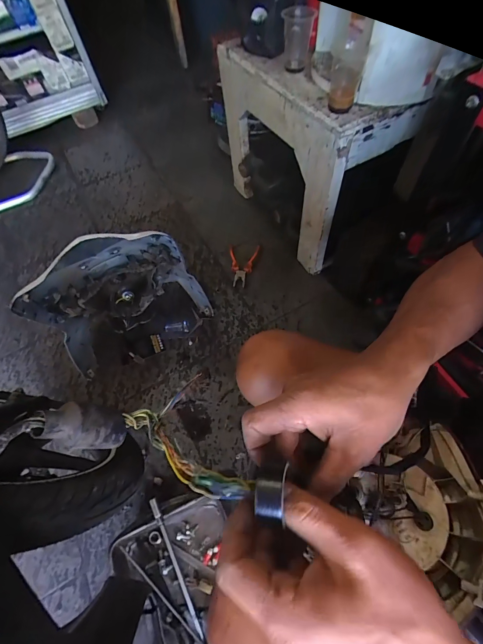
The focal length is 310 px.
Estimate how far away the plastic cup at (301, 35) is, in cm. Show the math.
Endpoints: (298, 5), (298, 72)
Real size: about 14.2 cm
Apparent size = 72 - 5 = 67 px
Depth = focal length * real size / apparent size = 310 * 14.2 / 67 = 65.7 cm
